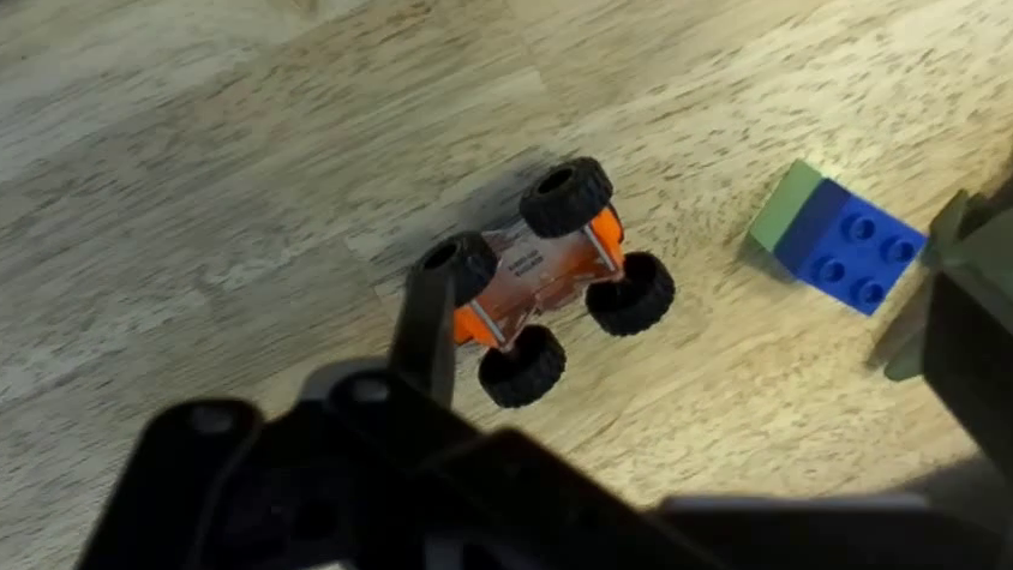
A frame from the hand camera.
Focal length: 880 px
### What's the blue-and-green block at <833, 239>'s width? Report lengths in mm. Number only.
31

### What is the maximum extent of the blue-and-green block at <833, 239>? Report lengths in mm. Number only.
49

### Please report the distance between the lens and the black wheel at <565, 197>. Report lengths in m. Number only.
0.245

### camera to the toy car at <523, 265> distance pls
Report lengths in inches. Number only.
10.5

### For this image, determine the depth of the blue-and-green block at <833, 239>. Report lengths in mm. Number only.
271

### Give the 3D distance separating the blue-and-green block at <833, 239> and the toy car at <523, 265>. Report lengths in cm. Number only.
9.6

